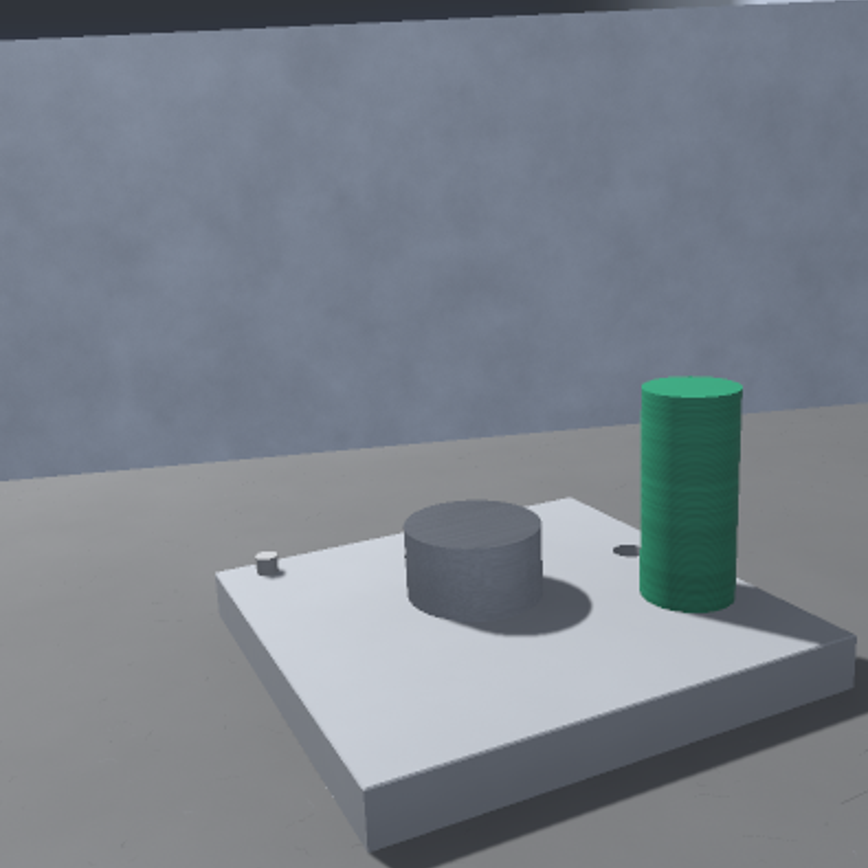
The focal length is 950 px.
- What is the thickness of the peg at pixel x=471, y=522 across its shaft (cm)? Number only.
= 4.6
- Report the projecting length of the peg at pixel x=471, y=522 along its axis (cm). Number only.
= 2.5
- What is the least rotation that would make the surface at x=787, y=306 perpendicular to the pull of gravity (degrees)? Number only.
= 90
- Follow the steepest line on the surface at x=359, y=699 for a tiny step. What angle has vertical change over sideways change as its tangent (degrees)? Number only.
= 0
